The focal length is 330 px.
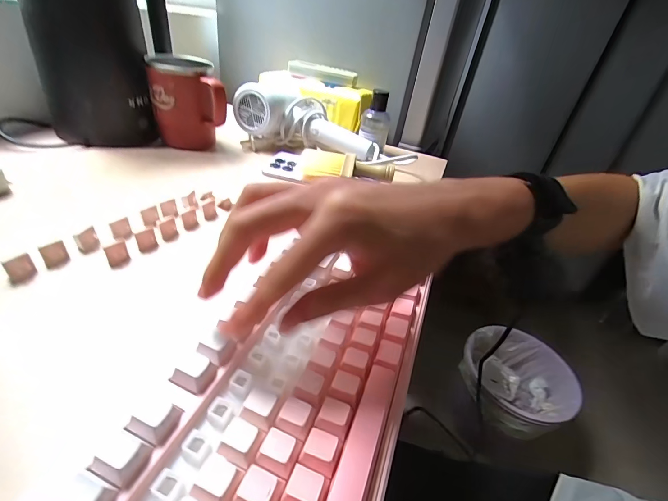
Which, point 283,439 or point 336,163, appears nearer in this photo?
point 283,439

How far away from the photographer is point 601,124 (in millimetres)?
1238

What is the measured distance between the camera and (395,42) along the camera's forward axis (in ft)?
2.528

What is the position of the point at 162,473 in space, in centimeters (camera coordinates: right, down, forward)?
(-7.7, 10.0, 15.0)

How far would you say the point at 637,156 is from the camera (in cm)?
131.3

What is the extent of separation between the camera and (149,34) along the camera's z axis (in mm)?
522

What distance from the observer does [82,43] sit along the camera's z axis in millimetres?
388

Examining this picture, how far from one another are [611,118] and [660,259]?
4.255 feet

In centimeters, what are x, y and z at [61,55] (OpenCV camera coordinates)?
(-31.9, -22.9, 39.2)

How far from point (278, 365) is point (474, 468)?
1.060ft

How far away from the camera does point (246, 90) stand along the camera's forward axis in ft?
1.598

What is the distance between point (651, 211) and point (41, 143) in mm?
677

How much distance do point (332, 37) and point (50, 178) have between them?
68.5 cm

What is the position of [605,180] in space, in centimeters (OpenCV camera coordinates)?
(23.8, -6.2, 29.4)

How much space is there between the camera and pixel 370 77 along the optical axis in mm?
961

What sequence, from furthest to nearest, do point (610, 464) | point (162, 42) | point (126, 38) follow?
point (610, 464), point (162, 42), point (126, 38)

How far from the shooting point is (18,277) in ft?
0.841

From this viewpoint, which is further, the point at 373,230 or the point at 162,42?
the point at 162,42

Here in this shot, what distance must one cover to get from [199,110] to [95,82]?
0.121 metres

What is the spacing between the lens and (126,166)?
1.440 ft

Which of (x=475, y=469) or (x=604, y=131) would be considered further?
(x=604, y=131)

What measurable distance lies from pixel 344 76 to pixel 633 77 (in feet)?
3.741

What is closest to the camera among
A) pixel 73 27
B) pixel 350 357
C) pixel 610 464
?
pixel 350 357
